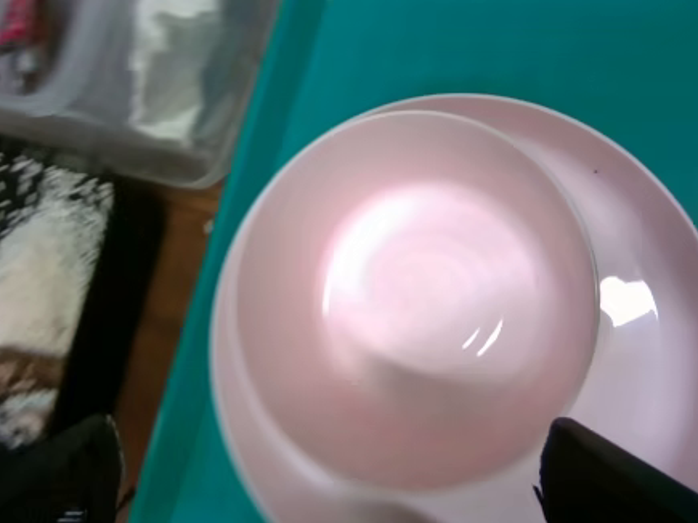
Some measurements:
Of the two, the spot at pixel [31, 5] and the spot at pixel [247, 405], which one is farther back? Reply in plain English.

The spot at pixel [31, 5].

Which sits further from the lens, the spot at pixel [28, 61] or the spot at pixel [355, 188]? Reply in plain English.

The spot at pixel [28, 61], by depth.

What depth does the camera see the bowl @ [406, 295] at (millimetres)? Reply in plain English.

I'd say 210 mm.

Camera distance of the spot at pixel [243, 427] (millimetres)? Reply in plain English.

221 mm from the camera.

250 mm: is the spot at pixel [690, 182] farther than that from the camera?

No.

